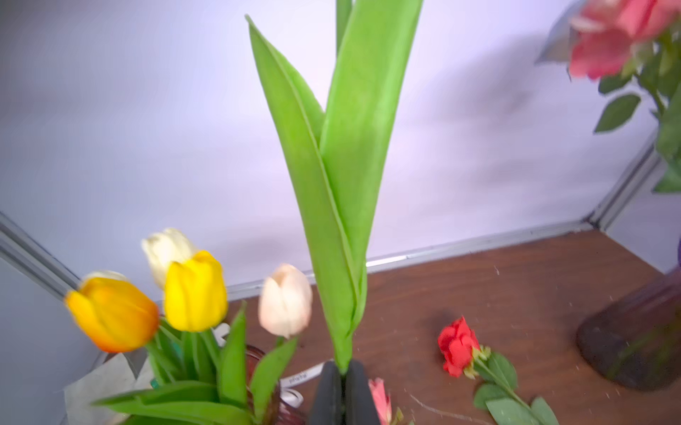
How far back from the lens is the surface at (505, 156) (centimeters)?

44.9

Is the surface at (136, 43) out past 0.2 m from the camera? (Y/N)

Y

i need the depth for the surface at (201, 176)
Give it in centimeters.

38.6

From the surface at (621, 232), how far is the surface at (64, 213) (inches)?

44.6

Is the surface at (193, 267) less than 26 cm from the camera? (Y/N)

Y

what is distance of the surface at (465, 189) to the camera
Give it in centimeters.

48.5

